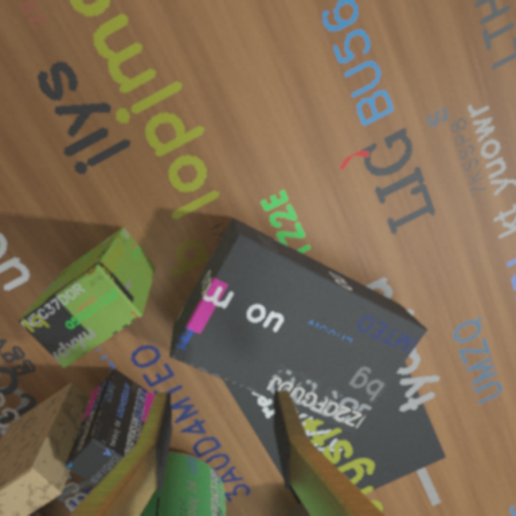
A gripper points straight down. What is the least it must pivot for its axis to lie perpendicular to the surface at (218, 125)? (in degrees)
0 degrees
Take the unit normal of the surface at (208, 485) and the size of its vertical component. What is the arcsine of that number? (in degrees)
0 degrees
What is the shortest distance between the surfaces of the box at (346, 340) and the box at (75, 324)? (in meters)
0.02 meters
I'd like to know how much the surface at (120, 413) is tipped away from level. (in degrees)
90 degrees
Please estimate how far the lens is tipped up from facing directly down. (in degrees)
20 degrees
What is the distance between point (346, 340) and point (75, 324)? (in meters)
0.12 meters
